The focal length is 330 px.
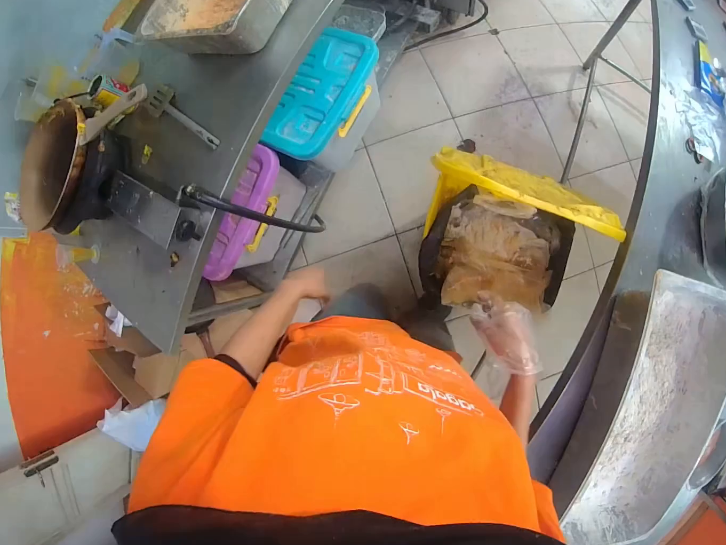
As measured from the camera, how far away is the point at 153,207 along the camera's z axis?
0.52 m

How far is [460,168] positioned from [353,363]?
36.6 centimetres

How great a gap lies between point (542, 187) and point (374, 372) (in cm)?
55.5

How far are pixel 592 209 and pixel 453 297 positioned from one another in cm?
40.2

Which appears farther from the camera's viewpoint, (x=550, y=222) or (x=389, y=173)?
(x=389, y=173)

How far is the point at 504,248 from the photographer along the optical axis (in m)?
0.79

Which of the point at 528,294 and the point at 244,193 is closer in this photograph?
the point at 528,294

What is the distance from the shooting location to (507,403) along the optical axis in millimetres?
400

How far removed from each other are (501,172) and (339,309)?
1.479 feet

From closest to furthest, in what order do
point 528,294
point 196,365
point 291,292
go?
point 196,365 → point 291,292 → point 528,294

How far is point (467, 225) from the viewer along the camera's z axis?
32.91 inches

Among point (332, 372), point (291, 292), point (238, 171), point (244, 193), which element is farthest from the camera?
point (244, 193)

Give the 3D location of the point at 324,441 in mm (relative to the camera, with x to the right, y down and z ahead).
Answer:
(-27, 117, 205)

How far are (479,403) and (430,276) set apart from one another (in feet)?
1.76

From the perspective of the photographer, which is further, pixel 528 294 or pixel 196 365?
pixel 528 294

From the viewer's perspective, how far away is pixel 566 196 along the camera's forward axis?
22.05 inches

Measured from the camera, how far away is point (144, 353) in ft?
3.37

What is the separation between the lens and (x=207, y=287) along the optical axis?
1024 mm

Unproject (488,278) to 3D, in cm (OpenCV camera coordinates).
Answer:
(30.4, 1.4, 75.8)

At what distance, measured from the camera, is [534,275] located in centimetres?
75.0

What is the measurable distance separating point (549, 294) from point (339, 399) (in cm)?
70.1

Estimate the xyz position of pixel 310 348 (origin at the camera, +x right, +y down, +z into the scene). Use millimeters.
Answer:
(-62, 90, 383)

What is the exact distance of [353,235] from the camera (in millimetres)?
1331
